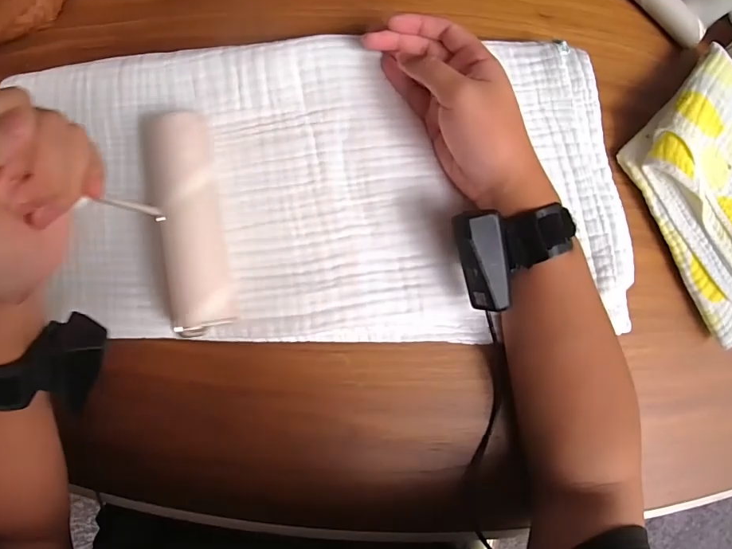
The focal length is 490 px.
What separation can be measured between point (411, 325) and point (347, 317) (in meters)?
0.050

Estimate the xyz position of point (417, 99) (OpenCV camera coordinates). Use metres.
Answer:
(0.047, -0.142, 0.386)

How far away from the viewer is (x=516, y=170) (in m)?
0.320

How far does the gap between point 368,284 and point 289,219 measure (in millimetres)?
78

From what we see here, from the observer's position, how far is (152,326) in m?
0.355

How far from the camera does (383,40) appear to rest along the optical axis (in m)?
0.353

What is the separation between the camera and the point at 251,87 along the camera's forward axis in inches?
14.48

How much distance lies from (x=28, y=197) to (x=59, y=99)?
23.6cm

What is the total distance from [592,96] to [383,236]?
0.229 metres

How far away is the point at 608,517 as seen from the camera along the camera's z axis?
0.951ft

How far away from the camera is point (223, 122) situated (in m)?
0.371

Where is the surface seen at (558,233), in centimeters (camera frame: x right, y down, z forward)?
(13.7, -2.6, 32.4)

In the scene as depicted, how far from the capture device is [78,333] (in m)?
0.244

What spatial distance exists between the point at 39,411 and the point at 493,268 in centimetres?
31.4

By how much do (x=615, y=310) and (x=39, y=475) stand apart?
46.6cm

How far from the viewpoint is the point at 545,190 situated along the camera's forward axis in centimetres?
33.1

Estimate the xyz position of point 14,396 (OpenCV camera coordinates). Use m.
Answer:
(-0.193, 0.074, 0.217)

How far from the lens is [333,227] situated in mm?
370
